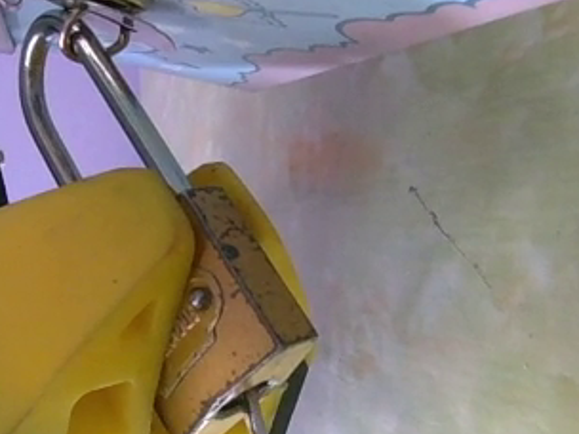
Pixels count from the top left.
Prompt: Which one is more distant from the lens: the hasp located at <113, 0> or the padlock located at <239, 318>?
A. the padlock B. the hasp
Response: B

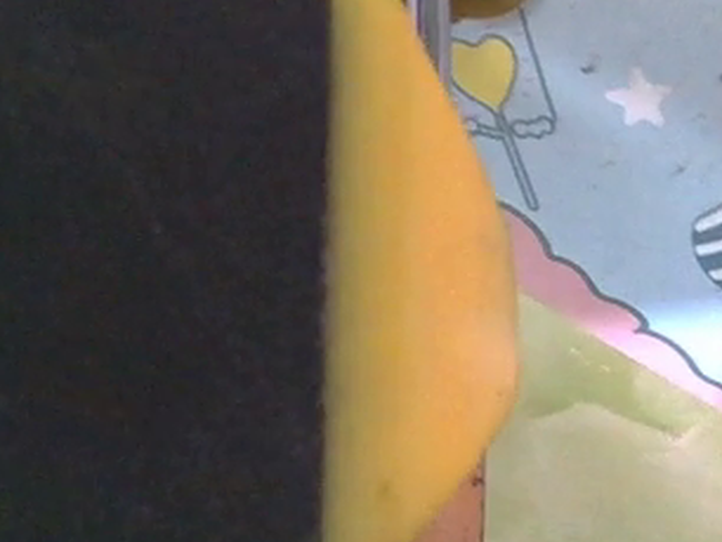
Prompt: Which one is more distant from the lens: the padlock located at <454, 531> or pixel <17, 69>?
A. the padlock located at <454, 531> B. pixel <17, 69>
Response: A

